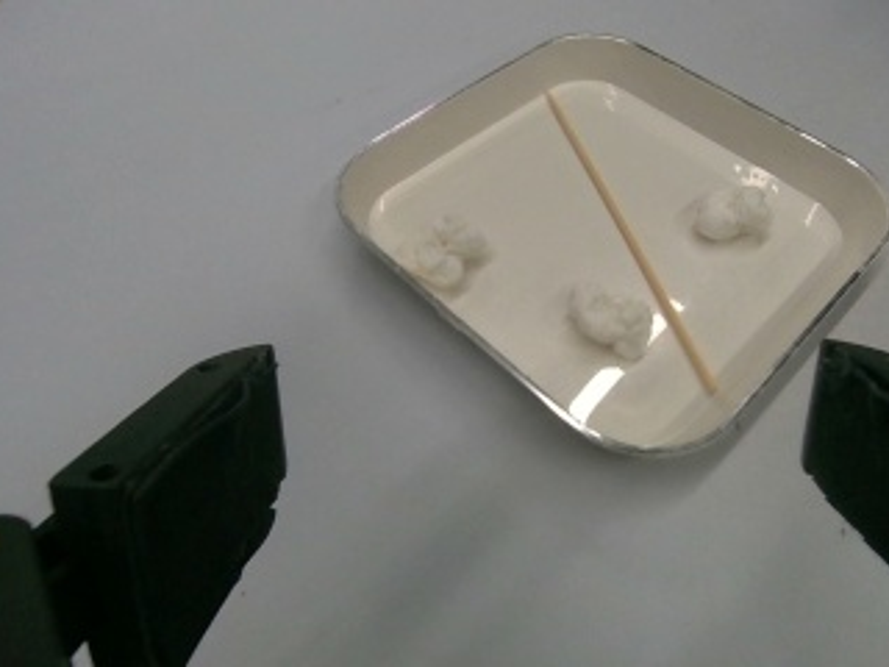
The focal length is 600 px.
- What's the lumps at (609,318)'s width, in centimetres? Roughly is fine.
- about 2 cm
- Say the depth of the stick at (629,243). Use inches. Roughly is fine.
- about 8 in
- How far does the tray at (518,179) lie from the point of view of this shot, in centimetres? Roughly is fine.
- about 23 cm
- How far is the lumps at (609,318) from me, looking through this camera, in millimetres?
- about 180 mm
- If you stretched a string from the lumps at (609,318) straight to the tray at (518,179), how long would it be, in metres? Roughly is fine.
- about 0.08 m
